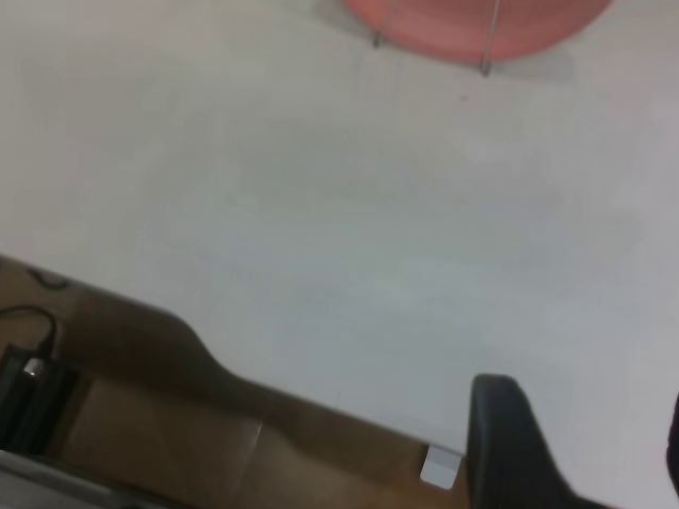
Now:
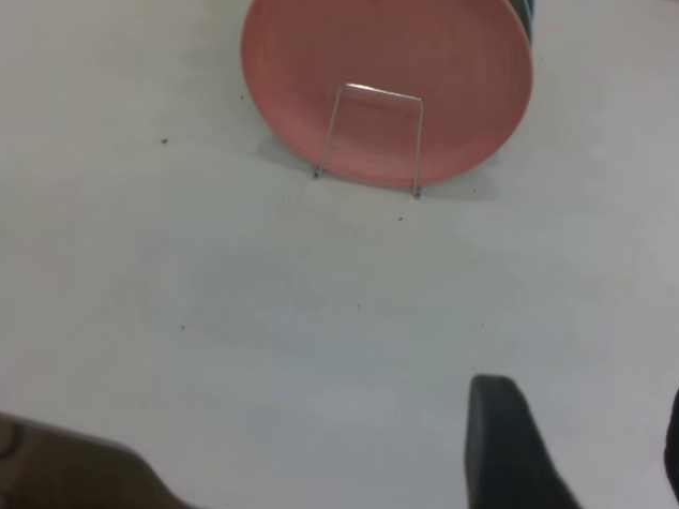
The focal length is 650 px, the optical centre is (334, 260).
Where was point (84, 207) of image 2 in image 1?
[132, 66]
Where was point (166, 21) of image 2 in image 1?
out of view
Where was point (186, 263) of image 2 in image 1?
[237, 135]
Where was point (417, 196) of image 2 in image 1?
[485, 74]
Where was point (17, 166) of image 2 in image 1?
[64, 16]
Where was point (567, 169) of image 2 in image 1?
[657, 51]
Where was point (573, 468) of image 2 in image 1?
[612, 373]
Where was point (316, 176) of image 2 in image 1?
[377, 44]
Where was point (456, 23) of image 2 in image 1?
out of view
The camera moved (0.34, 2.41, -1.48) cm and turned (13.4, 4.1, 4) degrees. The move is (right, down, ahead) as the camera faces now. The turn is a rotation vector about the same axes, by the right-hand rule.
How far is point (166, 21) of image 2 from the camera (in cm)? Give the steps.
Match in image 1: out of view, so can't triangulate
Estimated depth ~ 61.9 cm
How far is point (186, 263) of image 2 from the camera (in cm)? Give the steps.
Match in image 1: (237, 135)
Lens distortion: small
Without the rotation = (237, 135) rotated by (-13.4, -4.1, -4) degrees = (187, 297)
Disparity in y = 297 - 263 = 34 px
Pixels from centre = 297 - 260 = 37 px
Depth = (focal length * move down - pixels from centre * move ahead) / disparity = (650 * 2.41 - 37 * (-1.48)) / 34 = (1566.5 - (-54.76)) / 34 = 1621.26 / 34 = 47.7 cm
